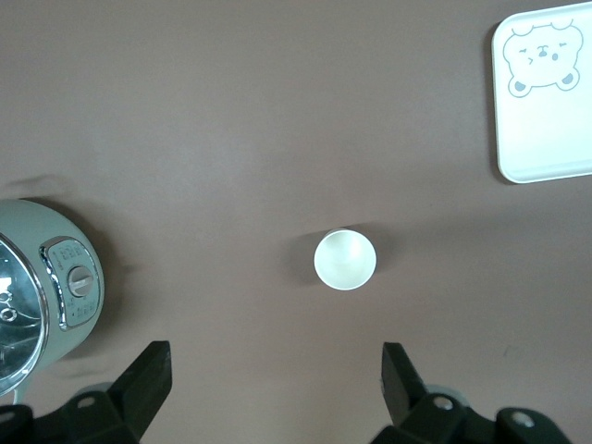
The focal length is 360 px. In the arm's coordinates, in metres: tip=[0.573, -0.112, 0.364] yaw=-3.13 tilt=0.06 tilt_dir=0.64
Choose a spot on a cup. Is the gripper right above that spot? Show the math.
Cup: pixel (344, 254)
Spot straight below the gripper: (303, 237)
Error right in the picture ≈ 0.060 m
Error up in the picture ≈ -0.024 m
Picture right, in the arm's axes = (cos(yaw), sin(yaw)) = (cos(-3.13), sin(-3.13)) = (-1.000, -0.012)
Picture up, in the arm's axes = (-sin(yaw), cos(yaw)) = (0.012, -1.000)
Move = error right × picture right + error up × picture up = 0.060 × (-1.000, -0.012) + (-0.024) × (0.012, -1.000) = (-0.060, 0.023) m
Goal = tip + move = (0.573, -0.112) + (-0.060, 0.023) = (0.513, -0.089) m
Length of the move = √((-0.060)² + 0.023²) = 0.064 m
Lined up (within 0.02 m)? 0.064 ≥ 0.02, so no
